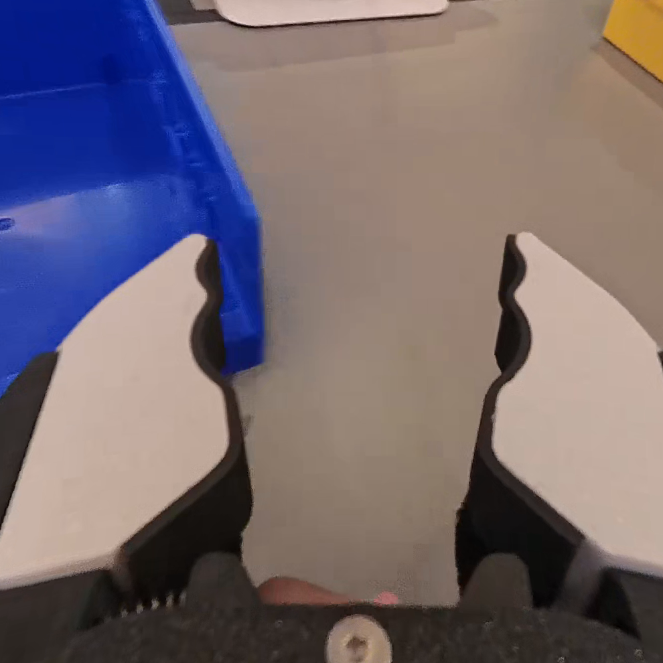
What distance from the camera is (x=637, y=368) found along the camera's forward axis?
3.27 inches

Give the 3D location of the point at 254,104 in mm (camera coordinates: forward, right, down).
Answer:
(392, -56, -172)

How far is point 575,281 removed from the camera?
102 millimetres

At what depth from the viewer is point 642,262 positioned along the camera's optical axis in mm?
320

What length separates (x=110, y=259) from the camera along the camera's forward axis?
11.77 inches

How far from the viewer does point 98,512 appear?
0.069 m

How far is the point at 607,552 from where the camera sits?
61 millimetres

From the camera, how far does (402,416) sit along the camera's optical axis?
257 millimetres

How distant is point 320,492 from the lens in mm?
236

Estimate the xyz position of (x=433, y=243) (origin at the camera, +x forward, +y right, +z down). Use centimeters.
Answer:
(32.1, 6.3, -5.6)

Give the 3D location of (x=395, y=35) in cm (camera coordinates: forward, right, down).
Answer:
(46.5, 6.0, -27.3)

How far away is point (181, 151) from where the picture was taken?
0.873 feet
